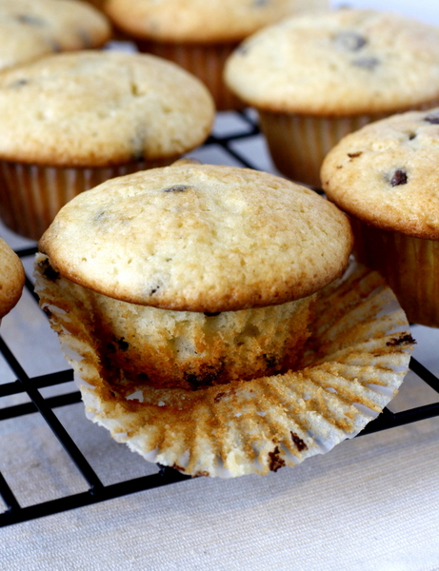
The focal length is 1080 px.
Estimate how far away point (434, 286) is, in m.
0.29
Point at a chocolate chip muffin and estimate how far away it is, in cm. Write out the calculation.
Location: (218, 318)
Edges: (41, 241), (392, 395)
Apparent span = sqrt((392 - 41)^2 + (395 - 241)^2) = 383 px
True span: about 9.2 cm
Distance = focal length * true span / apparent span = 1080 * 9.2 / 383 = 25.9 cm
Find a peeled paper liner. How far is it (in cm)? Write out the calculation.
Location: (266, 403)
Edges: (91, 420), (409, 360)
Apparent span = sqrt((409 - 91)^2 + (420 - 360)^2) = 324 px
True span: about 7.6 cm
Distance = focal length * true span / apparent span = 1080 * 7.6 / 324 = 25.3 cm
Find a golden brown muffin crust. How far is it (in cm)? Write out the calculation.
Location: (200, 239)
Edges: (43, 236), (351, 242)
Apparent span = sqrt((351 - 43)^2 + (242 - 236)^2) = 308 px
True span: about 7.2 cm
Distance = focal length * true span / apparent span = 1080 * 7.2 / 308 = 25.2 cm
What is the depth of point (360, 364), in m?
0.26
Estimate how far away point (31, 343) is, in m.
0.32
